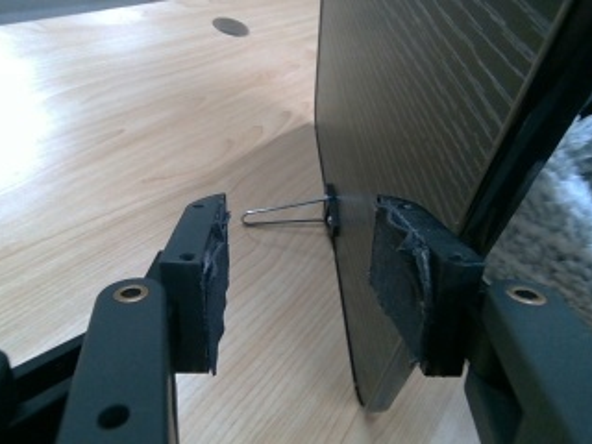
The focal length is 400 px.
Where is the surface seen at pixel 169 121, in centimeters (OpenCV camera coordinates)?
(-11.6, -9.2, 35.6)

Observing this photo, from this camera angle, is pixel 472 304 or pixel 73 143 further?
pixel 73 143

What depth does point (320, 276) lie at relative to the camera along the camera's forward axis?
29.9 cm

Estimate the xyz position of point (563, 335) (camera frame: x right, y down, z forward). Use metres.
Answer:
(0.041, 0.018, 0.065)

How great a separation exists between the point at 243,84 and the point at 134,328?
41.2cm

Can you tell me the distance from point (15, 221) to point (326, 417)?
22.9cm

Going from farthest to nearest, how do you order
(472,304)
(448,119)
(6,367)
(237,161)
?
(237,161) → (448,119) → (472,304) → (6,367)

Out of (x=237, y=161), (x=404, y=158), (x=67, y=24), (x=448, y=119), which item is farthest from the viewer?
(x=67, y=24)

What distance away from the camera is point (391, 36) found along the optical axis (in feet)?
0.578

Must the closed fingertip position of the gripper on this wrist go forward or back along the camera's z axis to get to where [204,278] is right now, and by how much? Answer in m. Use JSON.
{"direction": "back", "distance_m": 0.032}

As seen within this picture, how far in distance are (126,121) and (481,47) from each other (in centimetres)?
31.6

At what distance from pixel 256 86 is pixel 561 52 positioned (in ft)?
1.283

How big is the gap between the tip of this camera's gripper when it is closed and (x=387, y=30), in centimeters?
11.9

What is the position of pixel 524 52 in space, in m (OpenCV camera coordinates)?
(0.047, -0.035, 0.088)

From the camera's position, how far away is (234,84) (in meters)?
0.430

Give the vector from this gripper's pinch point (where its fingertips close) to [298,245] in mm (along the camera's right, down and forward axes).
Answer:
(1, 16, 199)

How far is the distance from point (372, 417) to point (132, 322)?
21.9 centimetres

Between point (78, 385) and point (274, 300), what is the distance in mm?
224

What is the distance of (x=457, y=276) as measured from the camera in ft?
0.262

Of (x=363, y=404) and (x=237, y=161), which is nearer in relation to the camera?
(x=363, y=404)

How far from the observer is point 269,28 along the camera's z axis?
545 millimetres

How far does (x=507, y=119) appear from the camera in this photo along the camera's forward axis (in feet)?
0.258

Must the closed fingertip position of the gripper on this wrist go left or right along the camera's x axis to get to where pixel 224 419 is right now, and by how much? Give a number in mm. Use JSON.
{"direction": "left", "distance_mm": 39}

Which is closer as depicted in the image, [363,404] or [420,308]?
[420,308]

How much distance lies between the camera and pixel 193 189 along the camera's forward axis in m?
0.313

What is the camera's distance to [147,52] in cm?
41.6

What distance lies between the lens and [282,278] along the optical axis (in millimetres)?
287
